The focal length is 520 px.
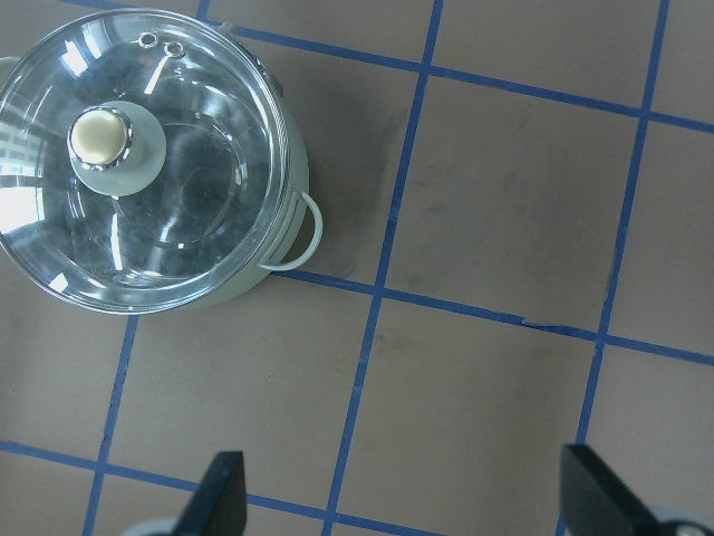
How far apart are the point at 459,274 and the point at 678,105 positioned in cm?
29.2

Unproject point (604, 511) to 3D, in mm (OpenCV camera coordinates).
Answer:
(56, 57, 119)

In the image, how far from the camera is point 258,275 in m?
0.463

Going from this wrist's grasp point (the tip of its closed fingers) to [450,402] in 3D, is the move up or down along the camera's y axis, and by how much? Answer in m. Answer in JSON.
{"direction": "down", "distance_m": 0.084}

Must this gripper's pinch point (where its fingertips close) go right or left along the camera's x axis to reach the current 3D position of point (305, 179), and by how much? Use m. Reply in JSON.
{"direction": "left", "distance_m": 0.063}

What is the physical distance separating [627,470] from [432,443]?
20.6 cm

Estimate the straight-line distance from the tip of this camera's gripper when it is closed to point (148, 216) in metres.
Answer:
0.343

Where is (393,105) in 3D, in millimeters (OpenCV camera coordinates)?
(31, -167, 541)

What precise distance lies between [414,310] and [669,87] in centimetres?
35.7

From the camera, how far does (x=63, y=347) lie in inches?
21.22

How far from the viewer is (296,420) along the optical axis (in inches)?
21.18

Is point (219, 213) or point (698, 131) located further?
point (698, 131)

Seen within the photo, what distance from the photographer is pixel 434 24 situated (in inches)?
21.29

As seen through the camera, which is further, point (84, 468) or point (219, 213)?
point (84, 468)

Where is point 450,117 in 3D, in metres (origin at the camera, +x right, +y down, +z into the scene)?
(0.090, -0.154, 0.540)

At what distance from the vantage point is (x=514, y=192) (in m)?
0.540

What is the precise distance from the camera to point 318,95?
54.1 cm

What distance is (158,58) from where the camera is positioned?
0.423 meters

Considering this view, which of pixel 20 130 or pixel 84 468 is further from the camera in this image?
pixel 84 468

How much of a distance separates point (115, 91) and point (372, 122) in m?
0.243

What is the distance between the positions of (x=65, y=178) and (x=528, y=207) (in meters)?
0.439

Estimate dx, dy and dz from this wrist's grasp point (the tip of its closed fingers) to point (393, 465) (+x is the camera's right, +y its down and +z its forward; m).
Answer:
(0.020, 0.149, 0.378)

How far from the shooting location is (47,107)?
0.427 metres

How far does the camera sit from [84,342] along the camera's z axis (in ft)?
1.769

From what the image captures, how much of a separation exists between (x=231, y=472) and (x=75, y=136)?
0.970 feet
